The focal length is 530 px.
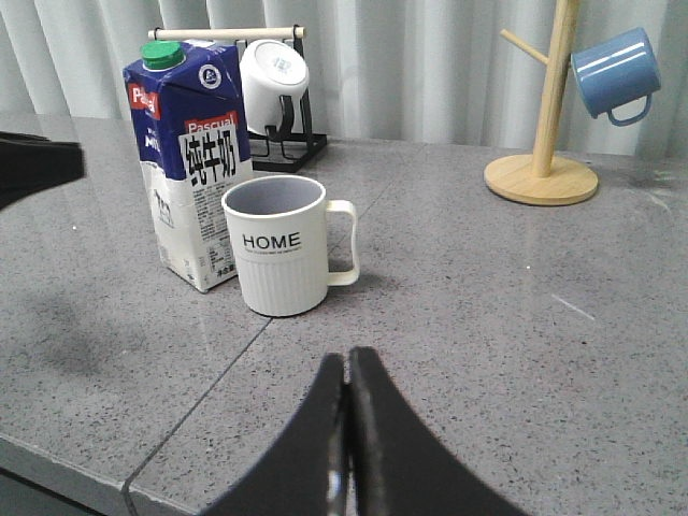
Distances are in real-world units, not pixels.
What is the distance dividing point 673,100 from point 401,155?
0.360m

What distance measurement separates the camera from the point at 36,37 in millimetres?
1055

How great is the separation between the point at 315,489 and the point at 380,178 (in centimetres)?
63.7

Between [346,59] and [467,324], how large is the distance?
52.0 cm

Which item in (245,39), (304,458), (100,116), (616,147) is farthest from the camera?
(100,116)

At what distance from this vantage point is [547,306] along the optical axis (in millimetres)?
434

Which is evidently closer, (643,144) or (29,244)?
(29,244)

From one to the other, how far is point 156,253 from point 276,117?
243 mm

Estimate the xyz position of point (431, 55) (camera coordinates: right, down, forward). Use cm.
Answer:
(13.0, -27.3, 76.3)

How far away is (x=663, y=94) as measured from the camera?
0.696 m

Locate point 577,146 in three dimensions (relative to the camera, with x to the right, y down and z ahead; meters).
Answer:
(0.344, -0.144, 0.775)

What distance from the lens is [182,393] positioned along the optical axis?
0.370 meters

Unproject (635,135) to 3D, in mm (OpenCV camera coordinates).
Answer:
(404, -150, 732)

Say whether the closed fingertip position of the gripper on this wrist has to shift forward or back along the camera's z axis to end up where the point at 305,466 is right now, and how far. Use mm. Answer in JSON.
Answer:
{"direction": "back", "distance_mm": 45}

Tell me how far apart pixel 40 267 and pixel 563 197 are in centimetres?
55.4

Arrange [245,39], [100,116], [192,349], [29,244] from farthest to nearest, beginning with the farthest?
[100,116], [245,39], [29,244], [192,349]

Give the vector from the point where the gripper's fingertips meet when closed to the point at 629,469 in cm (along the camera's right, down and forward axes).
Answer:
(15.9, 9.4, 18.4)

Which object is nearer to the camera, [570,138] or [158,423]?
[158,423]

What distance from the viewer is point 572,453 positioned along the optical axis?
312 mm

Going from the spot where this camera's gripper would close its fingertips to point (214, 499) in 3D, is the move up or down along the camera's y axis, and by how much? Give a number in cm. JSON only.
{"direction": "down", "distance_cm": 11.0}

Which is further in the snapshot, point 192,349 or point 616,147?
point 616,147

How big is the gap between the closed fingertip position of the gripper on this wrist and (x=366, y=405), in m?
0.029

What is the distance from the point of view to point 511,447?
0.317 metres

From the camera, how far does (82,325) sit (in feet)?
1.466

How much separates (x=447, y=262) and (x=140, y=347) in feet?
0.914

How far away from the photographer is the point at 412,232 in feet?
1.828

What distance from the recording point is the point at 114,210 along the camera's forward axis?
2.125ft
